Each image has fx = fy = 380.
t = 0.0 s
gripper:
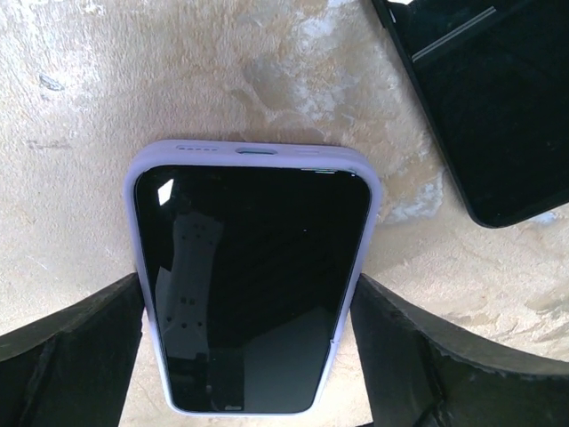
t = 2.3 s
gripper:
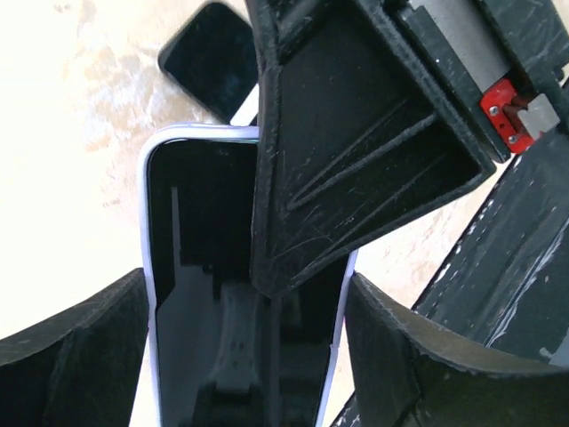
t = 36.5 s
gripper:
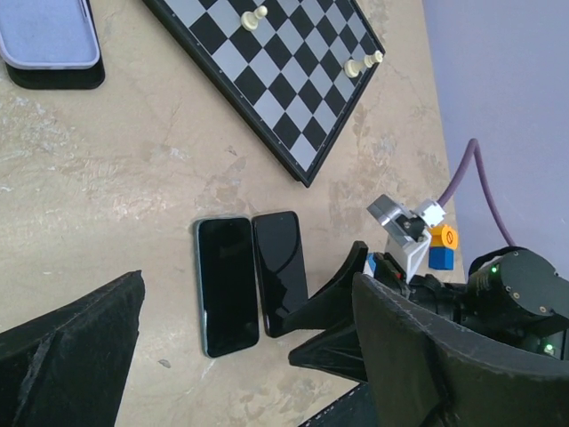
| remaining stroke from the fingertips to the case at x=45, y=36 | 0.24 m |
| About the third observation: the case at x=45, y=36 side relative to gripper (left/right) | Left |
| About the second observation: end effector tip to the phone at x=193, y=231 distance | 0.03 m |
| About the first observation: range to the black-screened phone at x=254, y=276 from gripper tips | 0.02 m |
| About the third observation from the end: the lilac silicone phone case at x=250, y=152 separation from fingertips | 0.06 m |
